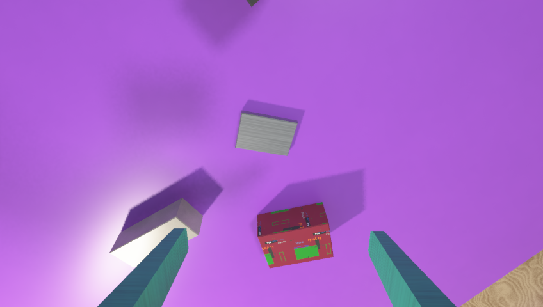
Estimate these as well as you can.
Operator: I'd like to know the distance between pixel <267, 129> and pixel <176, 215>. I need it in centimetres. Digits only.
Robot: 12
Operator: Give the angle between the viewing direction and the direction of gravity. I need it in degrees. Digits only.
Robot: 33
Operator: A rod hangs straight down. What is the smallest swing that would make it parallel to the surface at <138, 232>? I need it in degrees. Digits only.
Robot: 0
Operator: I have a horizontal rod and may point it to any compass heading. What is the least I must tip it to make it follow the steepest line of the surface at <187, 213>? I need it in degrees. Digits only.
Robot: 90
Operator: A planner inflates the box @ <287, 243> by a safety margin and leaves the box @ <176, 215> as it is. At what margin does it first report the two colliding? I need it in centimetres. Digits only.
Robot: 6
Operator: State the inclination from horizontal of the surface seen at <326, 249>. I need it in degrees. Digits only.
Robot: 0
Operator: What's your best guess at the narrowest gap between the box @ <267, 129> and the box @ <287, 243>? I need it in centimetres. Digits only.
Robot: 7
